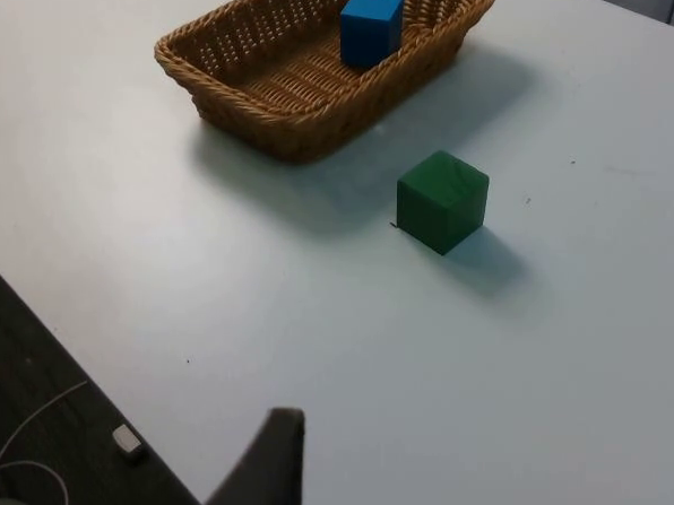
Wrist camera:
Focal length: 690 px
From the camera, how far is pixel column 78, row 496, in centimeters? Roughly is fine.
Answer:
about 122 cm
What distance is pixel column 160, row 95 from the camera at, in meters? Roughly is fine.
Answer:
about 0.69 m
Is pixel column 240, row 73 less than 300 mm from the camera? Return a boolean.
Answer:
false
